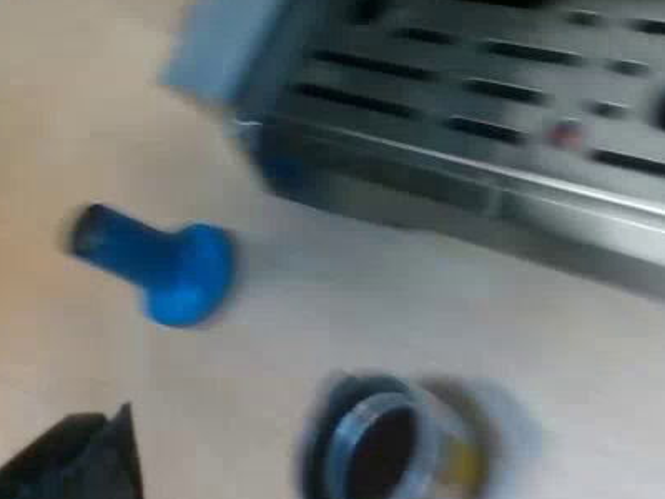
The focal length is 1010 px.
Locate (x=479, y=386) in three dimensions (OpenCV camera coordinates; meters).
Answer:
(0.056, 0.052, 0.384)

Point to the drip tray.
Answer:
(659, 34)

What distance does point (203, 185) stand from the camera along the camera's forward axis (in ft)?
1.682

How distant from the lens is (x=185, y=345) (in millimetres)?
481

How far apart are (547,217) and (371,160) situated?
8.0 cm

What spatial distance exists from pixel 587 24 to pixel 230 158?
21.7 cm

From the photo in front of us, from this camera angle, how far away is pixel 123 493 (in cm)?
10.1

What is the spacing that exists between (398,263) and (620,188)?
0.131 m

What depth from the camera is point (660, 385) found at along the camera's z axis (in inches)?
13.48

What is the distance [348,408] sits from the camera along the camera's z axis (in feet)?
1.260

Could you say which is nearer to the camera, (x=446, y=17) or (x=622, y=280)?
(x=622, y=280)

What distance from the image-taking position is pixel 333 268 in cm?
44.6

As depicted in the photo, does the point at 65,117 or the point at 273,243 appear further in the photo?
the point at 65,117

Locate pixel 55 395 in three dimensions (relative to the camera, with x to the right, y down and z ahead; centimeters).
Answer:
(-13.6, 7.2, 52.0)

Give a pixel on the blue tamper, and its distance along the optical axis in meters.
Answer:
(160, 260), 0.463 meters

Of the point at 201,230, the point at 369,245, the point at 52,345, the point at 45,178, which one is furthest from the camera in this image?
the point at 45,178

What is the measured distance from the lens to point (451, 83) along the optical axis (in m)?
0.369

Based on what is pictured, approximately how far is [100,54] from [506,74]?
31.8cm

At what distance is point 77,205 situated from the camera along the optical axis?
0.564m
